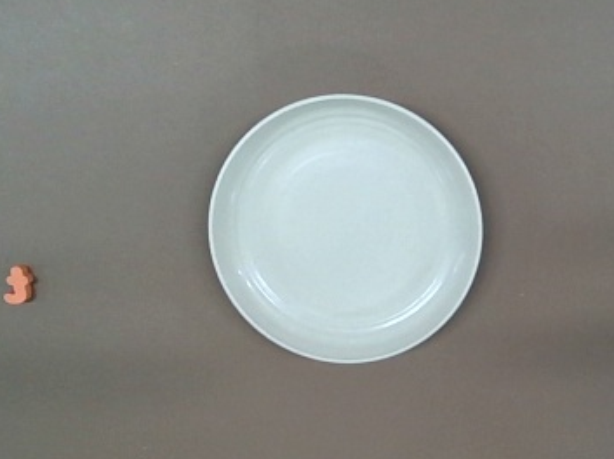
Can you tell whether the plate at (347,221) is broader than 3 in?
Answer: yes
